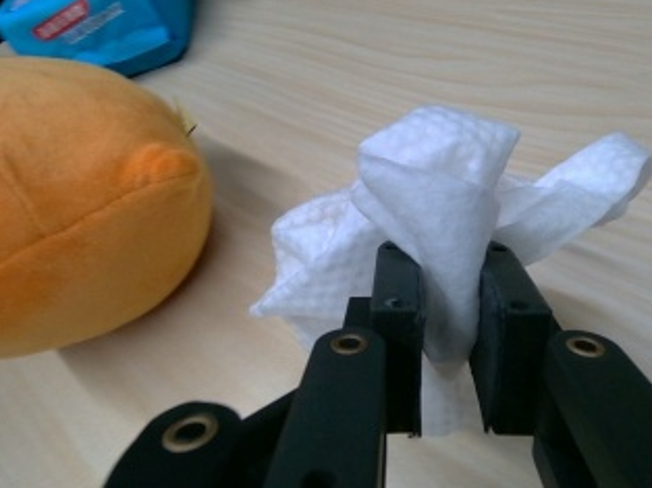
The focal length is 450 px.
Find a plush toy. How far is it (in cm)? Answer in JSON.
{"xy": [84, 179], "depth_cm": 15.7}
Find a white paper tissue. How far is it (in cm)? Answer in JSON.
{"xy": [430, 200], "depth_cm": 8.7}
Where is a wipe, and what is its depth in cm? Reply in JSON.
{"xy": [119, 30], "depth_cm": 32.2}
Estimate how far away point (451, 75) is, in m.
0.256
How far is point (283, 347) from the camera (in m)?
0.185
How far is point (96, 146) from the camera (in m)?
0.161
